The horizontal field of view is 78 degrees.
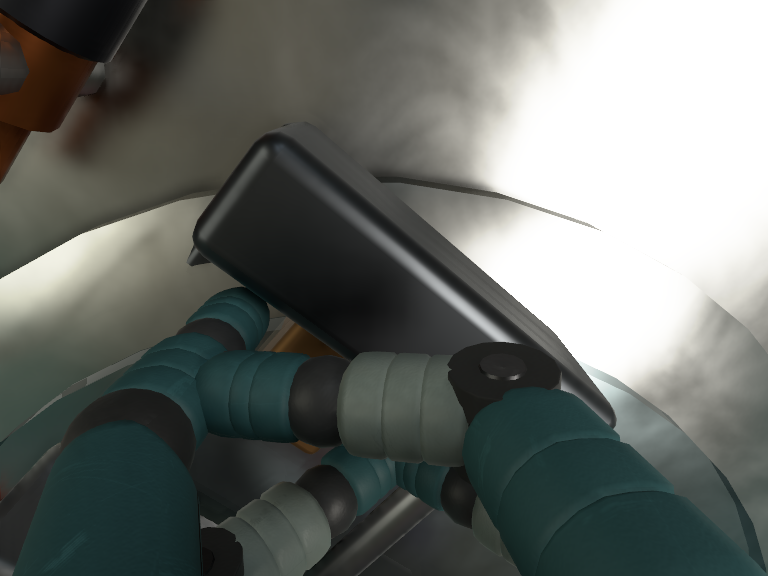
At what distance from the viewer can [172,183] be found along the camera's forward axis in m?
0.199

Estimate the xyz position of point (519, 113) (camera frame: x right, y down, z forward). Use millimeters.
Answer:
(54, -70, 192)

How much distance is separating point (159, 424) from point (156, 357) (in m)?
0.018

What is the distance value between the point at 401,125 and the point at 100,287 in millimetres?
135

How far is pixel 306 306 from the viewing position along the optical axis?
0.369ft

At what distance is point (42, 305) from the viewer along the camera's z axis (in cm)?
19.2

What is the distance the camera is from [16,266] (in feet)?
0.692

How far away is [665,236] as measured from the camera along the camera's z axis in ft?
0.699

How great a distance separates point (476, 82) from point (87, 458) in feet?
0.587

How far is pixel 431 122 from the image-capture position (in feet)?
0.632

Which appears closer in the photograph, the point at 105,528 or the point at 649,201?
the point at 105,528

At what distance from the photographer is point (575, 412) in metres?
0.064

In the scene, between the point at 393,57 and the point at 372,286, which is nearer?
the point at 372,286

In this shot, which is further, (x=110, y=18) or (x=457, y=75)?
(x=457, y=75)

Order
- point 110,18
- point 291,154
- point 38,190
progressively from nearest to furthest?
point 291,154, point 110,18, point 38,190

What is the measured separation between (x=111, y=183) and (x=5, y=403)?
0.104m

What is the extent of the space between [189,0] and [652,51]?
0.577ft

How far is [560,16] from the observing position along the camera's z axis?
0.590 ft

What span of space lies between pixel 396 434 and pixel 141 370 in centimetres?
4.6

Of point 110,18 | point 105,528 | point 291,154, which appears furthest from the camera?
point 110,18

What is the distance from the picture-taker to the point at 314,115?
19.1cm

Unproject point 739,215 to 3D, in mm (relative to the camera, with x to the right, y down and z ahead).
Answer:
(156, -32, 210)

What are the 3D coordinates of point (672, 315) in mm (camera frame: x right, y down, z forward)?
(121, 12, 201)
